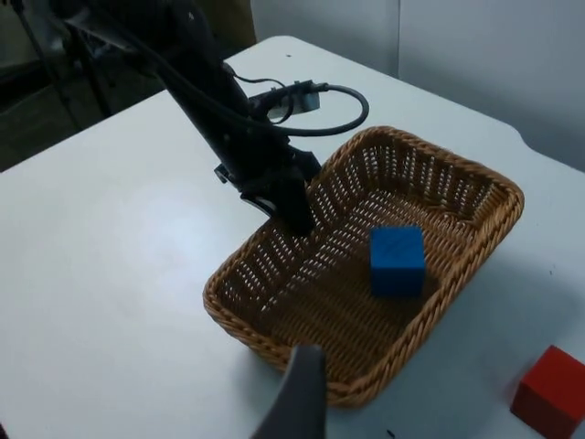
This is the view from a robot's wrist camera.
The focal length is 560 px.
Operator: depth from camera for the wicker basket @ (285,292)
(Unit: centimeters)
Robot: In camera coordinates, the wicker basket @ (285,292) has a depth of 58.6 cm.
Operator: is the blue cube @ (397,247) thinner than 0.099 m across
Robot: Yes.
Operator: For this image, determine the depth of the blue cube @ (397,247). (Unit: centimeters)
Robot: The blue cube @ (397,247) sits 54.4 cm from the camera.
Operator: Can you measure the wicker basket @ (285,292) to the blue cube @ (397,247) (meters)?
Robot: A straight line from the wicker basket @ (285,292) to the blue cube @ (397,247) would be 0.127 m long.
